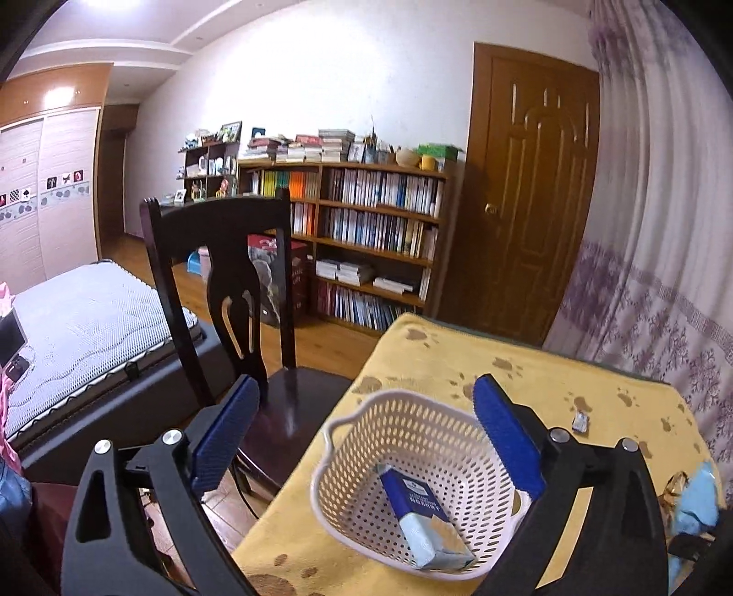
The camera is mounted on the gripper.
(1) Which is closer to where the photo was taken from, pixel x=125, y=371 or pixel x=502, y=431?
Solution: pixel x=502, y=431
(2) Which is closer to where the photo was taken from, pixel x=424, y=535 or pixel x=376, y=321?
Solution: pixel x=424, y=535
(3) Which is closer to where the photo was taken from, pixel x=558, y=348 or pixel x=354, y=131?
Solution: pixel x=558, y=348
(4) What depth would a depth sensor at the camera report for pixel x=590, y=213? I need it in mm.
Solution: 1084 millimetres
